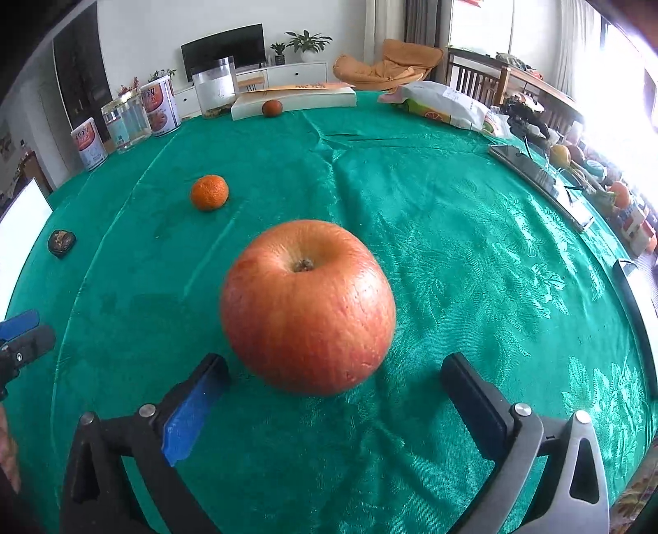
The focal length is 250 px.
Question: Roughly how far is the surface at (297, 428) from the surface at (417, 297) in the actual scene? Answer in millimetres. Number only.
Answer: 90

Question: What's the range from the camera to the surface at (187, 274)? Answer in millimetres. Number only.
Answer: 145

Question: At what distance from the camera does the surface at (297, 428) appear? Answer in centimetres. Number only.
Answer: 9.5

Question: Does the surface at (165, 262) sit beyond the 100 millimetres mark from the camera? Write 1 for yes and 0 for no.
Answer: 1

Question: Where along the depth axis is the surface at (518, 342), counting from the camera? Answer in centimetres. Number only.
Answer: 11.2

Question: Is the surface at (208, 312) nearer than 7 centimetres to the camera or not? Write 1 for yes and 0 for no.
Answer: 0

